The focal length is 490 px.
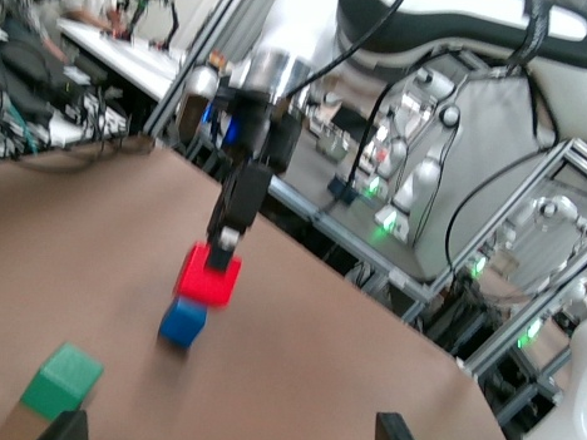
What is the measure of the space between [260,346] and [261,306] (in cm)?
14.0

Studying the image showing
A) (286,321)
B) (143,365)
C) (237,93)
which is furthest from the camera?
(286,321)

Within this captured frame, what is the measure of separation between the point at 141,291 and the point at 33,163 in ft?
1.114

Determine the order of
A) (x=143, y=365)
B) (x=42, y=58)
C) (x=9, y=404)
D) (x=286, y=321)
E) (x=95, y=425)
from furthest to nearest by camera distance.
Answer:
1. (x=42, y=58)
2. (x=286, y=321)
3. (x=143, y=365)
4. (x=95, y=425)
5. (x=9, y=404)

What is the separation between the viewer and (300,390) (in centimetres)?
80.0

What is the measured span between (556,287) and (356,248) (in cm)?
76.0

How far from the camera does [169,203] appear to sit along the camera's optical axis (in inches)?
43.85

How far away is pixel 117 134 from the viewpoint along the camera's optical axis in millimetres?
1238

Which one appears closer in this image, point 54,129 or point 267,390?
point 267,390

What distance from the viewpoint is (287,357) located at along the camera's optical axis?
0.866 metres

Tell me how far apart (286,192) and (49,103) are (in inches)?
43.63

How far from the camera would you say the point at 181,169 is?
137.6 centimetres

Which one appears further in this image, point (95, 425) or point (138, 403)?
point (138, 403)

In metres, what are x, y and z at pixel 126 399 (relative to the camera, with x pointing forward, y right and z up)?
(0.542, -0.193, -0.207)

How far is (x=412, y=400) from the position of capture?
105.8 centimetres

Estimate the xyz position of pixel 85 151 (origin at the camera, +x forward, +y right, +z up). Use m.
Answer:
(1.056, -0.461, 0.153)

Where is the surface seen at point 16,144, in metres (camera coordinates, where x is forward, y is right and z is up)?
(0.865, -0.508, 0.139)

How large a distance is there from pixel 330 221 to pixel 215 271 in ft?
4.848

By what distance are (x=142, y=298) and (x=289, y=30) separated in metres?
0.439

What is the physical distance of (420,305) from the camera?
2.128m

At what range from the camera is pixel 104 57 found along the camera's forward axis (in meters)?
2.122

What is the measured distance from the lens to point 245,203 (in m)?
0.567

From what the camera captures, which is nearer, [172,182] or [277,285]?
[277,285]
